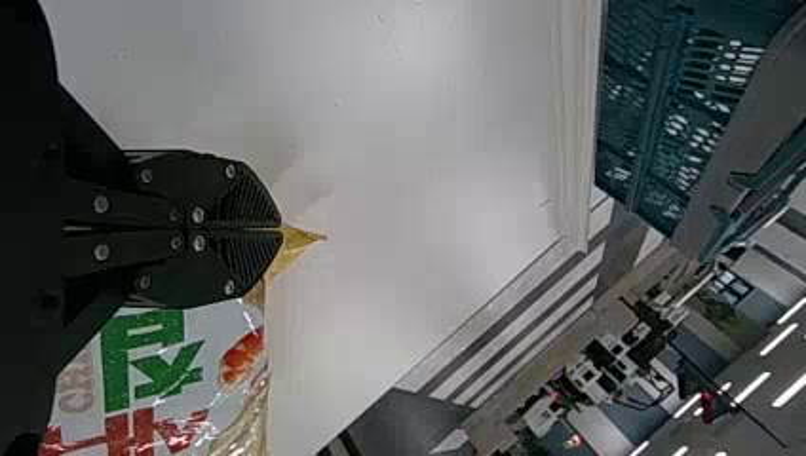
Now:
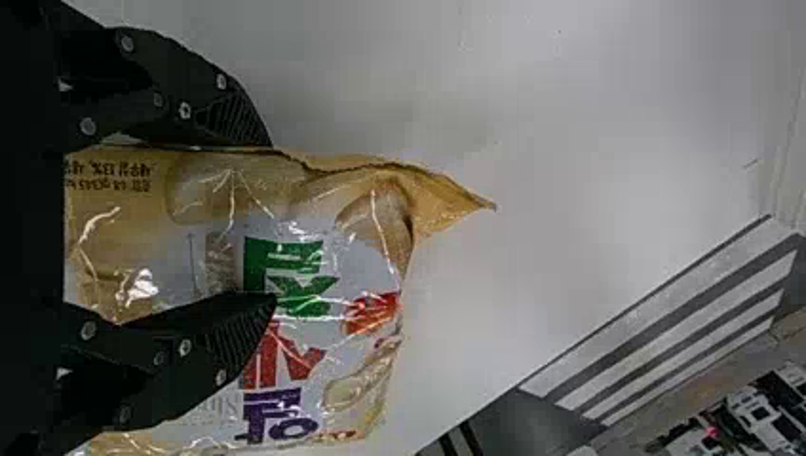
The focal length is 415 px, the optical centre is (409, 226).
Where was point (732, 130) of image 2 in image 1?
[527, 183]
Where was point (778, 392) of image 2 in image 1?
[600, 355]
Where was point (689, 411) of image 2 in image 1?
[538, 382]
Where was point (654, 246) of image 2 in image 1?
[482, 270]
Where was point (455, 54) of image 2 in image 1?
[293, 152]
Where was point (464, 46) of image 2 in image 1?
[301, 146]
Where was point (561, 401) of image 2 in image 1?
[434, 393]
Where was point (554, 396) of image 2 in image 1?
[427, 389]
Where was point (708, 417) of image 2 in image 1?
[553, 384]
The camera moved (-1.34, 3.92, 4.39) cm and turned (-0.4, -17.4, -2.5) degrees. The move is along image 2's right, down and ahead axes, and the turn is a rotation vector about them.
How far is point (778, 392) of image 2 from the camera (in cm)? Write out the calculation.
Same point in image 1: (600, 355)
Lens distortion: small
With the camera's turn undone = (600, 355) rotated by (0.4, 17.4, 2.5) degrees = (775, 393)
Parallax in x = 775 - 778 = -3 px, too small to triangulate
Depth by eye ≈ 662.7 cm
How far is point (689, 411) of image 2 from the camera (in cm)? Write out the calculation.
Same point in image 1: (538, 382)
Lens distortion: small
With the camera's turn undone = (538, 382) rotated by (0.4, 17.4, 2.5) degrees = (687, 412)
Parallax in x = 687 - 689 = -2 px, too small to triangulate
Depth by eye ≈ 608.1 cm
